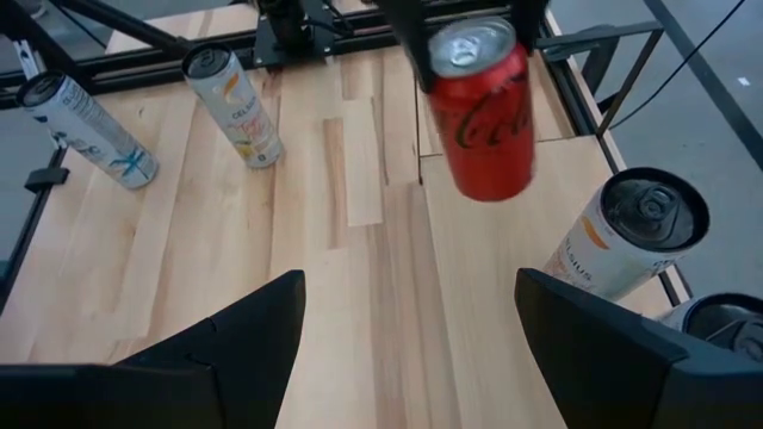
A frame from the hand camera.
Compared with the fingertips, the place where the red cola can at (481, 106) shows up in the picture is higher.
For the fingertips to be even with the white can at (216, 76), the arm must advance 32.0 cm.
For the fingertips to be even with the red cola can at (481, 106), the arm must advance 14.8 cm.
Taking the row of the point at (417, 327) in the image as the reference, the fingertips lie above it.
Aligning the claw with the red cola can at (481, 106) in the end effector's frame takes 5.1 cm to the right and 3.5 cm up.
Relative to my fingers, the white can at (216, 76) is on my left.
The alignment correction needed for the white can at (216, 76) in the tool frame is 17.6 cm to the left and 5.0 cm up.
